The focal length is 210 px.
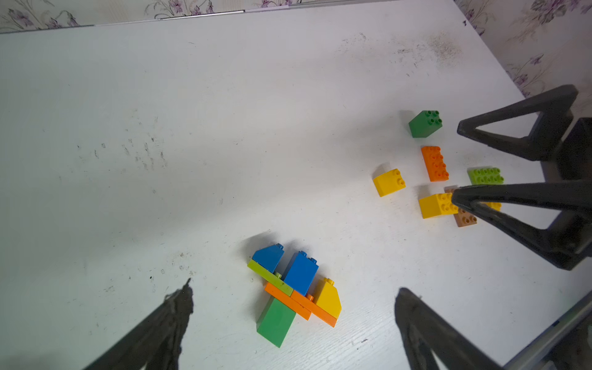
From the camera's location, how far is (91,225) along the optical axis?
0.875ft

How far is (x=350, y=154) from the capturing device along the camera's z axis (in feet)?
1.20

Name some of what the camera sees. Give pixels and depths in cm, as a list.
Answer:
- lime brick [486, 176]: 39.6 cm
- yellow sloped brick [389, 182]: 33.7 cm
- green cube [426, 124]: 37.4 cm
- orange brick [435, 163]: 37.8 cm

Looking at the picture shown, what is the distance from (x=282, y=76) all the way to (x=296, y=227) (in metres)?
0.27

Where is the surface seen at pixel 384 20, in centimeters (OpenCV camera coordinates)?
(22.4, -36.8, 50.2)

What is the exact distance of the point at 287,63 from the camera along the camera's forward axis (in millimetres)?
407

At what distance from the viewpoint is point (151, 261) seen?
0.27 m

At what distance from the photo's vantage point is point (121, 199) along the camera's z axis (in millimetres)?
282

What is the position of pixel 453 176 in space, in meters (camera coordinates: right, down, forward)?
(0.307, -0.011, 0.394)

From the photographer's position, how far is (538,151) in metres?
0.20

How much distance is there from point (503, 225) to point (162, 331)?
224mm

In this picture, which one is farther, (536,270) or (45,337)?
(536,270)

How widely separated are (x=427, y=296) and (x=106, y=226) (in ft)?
1.52

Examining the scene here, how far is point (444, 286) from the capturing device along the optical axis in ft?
1.06

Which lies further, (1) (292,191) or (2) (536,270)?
(2) (536,270)

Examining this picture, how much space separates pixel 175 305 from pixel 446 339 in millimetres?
98

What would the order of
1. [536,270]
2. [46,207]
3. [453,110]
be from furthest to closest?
[453,110] → [536,270] → [46,207]

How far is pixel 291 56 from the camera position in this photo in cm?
41.4
